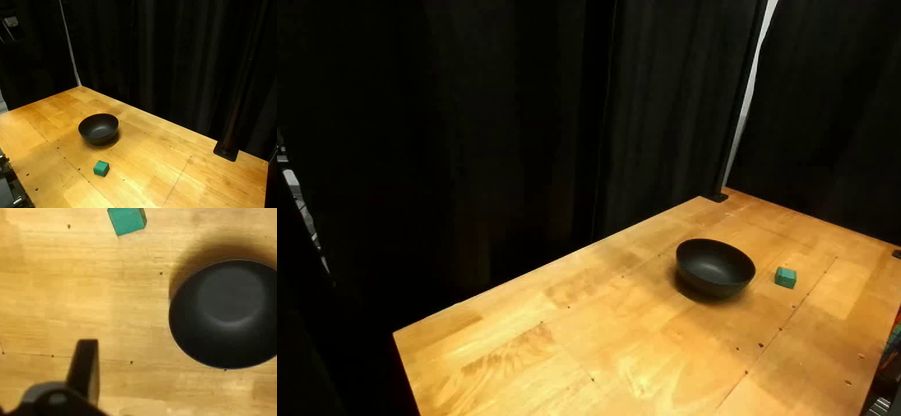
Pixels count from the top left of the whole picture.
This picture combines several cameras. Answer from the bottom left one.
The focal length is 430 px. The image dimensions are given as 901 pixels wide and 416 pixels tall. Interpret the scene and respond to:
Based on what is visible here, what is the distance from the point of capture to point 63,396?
4.49 inches

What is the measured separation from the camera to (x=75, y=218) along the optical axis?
483mm

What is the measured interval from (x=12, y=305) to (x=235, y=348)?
0.287m

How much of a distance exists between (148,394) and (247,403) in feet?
0.458

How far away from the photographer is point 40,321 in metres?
0.564

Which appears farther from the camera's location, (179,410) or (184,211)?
(179,410)

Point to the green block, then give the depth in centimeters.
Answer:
(127, 216), 45.4 centimeters

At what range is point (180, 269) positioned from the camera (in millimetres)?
499

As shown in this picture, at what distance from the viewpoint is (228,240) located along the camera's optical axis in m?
0.474

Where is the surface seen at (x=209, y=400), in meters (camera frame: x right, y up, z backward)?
(0.100, -0.126, -0.601)

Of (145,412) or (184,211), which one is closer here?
(184,211)

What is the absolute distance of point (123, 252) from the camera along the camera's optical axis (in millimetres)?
497

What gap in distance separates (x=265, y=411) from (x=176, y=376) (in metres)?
0.138

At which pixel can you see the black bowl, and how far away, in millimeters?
[235, 316], 518 millimeters

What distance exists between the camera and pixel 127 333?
0.556 m

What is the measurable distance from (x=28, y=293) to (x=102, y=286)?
0.096 m

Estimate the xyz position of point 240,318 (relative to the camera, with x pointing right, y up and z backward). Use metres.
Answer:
(0.123, -0.008, -0.519)

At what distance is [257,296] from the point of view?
1.644ft
